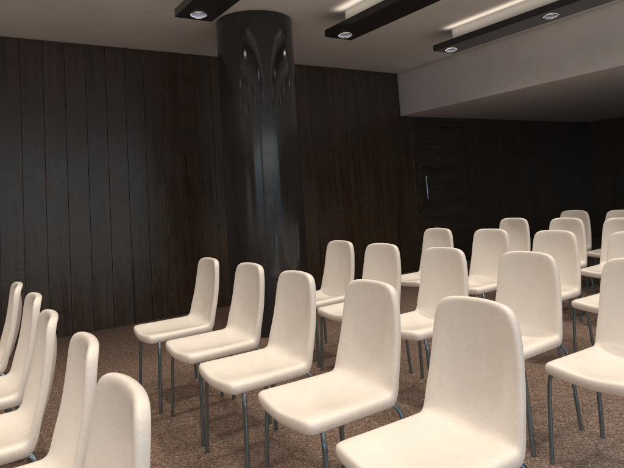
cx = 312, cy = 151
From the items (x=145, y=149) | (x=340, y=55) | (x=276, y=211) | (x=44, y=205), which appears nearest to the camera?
(x=276, y=211)

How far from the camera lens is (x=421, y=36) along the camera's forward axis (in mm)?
6580

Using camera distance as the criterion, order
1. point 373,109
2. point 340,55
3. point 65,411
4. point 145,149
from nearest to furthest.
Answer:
point 65,411
point 145,149
point 340,55
point 373,109

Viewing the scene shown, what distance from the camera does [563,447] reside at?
102 inches

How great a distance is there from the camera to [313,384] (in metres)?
2.39

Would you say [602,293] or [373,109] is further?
[373,109]

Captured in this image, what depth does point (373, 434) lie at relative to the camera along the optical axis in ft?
6.03

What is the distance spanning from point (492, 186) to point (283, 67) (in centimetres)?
578

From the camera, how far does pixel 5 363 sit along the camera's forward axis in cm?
296

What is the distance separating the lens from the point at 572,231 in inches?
212

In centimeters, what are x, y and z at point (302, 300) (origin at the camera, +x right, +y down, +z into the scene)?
(-5, 80, 287)

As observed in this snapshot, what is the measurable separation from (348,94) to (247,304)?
5.05 metres

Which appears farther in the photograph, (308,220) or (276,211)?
(308,220)

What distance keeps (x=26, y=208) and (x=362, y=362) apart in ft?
14.5

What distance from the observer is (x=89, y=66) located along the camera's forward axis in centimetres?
600

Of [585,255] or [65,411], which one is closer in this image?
[65,411]

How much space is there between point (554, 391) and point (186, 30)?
4.68 meters

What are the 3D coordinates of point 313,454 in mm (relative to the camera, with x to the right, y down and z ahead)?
(8, 1532, 2703)

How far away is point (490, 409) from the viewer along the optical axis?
1816 mm

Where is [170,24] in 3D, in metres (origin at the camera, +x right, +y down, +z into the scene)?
(-1.46, -1.31, 5.53)

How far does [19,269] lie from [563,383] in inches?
197

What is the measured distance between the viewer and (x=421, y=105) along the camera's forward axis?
26.9 feet

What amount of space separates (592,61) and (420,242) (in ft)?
12.4
